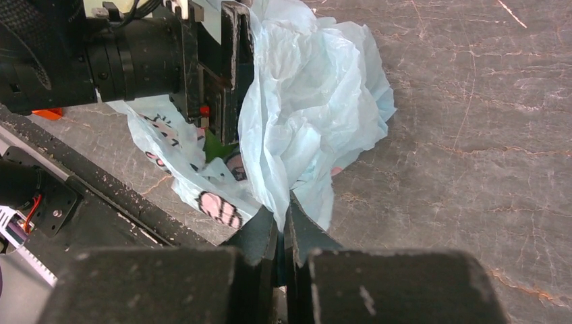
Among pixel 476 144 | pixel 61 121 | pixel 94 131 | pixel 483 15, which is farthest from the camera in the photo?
pixel 61 121

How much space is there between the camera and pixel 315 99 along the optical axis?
18.2 cm

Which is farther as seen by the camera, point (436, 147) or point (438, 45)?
point (438, 45)

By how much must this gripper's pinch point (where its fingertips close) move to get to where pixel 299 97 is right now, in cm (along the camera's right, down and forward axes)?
(1.0, -5.7, 2.8)

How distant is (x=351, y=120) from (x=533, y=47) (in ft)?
0.858

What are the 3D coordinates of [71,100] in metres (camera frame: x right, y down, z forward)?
(-0.140, -0.041, 0.189)

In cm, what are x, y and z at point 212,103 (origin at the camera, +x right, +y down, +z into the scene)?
(-5.6, -4.6, 22.4)

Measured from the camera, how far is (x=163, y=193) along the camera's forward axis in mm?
383

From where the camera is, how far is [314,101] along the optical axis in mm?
182

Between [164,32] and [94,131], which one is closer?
[164,32]

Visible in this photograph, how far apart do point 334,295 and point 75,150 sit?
1.781 feet

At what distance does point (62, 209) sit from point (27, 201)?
0.063 meters

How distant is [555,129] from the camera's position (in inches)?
10.85

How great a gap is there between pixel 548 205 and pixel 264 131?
27.8cm

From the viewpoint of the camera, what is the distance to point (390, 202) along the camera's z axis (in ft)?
0.986

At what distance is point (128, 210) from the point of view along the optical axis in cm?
39.8

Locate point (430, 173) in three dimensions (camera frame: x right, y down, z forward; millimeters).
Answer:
(149, 10, 297)

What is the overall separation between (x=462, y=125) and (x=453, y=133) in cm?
1.2

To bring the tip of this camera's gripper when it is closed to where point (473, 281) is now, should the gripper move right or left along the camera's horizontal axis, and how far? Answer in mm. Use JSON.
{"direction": "right", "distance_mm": 22}

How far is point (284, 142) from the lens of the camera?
150 mm

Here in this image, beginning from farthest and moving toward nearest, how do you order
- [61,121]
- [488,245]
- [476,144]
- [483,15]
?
[61,121] → [483,15] → [476,144] → [488,245]

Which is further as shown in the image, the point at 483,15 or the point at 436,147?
the point at 483,15

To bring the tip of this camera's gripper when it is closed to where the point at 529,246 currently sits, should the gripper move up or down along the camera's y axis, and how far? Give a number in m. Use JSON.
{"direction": "down", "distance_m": 0.057}

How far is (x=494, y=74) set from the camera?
12.01 inches

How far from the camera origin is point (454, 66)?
319mm

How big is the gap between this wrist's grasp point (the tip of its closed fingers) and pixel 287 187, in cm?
2.0

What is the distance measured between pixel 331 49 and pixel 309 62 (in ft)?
0.071
